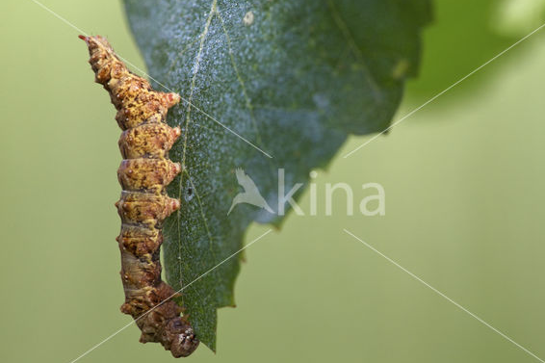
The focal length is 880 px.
How long is the caterpillar body segment at (x=142, y=197), measured along its longest visible side? Use inches.
Answer: 1.2
Not the length, the width: how wide is the caterpillar body segment at (x=142, y=197)? Use inches.
Answer: 0.2
How far back from the lens is the caterpillar body segment at (x=142, y=197)? Use inches.
Answer: 3.1
